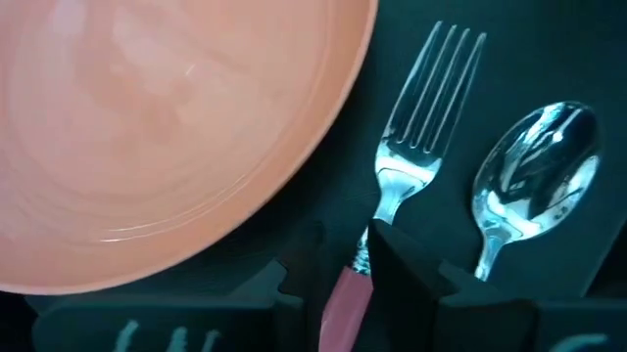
From the viewpoint of this photo, the spoon at x=534, y=181 is 4.8 in away.
Measured left/right from the fingertips, the spoon at x=534, y=181 sits 3.0 in to the right.
The Euclidean distance from the gripper fingertips to the fork at x=415, y=117 is 2.5 in.
In the gripper's camera frame, the direction toward the spoon at x=534, y=181 is up.
